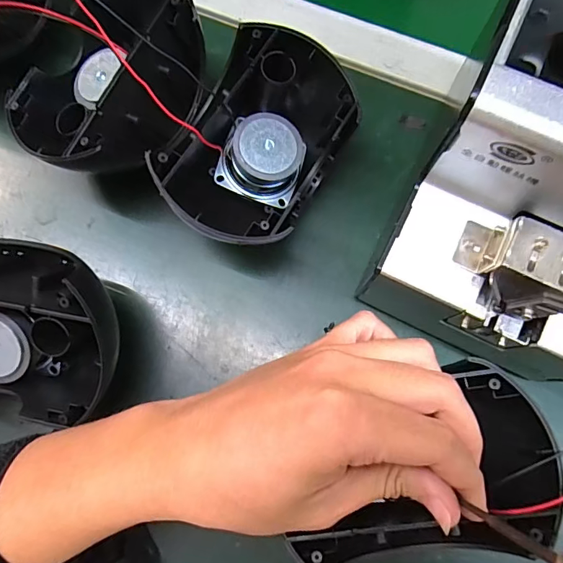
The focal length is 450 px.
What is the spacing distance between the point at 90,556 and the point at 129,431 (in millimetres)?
82

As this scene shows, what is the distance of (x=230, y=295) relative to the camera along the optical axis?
300 millimetres

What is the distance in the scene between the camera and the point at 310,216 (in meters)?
0.32

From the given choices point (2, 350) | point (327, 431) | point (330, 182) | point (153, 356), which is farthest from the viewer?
point (330, 182)

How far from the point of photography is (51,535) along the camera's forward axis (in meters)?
0.19

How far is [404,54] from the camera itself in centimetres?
34.2

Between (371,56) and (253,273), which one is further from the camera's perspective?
(371,56)

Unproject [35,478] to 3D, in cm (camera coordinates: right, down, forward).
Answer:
(-10.9, 8.7, 19.9)

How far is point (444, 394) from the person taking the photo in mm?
179

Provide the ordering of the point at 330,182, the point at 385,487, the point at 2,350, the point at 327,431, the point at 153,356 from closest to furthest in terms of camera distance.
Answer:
the point at 327,431
the point at 385,487
the point at 2,350
the point at 153,356
the point at 330,182

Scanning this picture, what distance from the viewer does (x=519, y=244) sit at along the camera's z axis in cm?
20.0

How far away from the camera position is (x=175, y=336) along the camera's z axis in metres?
0.29

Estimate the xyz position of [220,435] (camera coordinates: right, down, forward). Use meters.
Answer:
(-0.024, 0.060, 0.176)

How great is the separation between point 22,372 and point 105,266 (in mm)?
85

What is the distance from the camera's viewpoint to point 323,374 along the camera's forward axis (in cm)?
17.1

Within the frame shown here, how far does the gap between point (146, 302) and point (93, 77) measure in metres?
0.15

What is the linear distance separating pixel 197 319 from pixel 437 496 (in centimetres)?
17.8

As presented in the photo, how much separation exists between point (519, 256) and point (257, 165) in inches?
5.91

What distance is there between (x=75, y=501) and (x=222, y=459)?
0.07 metres

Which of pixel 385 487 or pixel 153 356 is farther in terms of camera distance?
pixel 153 356

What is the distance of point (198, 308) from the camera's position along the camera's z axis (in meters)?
0.30

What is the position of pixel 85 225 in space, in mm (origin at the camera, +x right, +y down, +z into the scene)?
(-135, -39, 310)

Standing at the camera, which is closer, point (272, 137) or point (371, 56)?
point (272, 137)
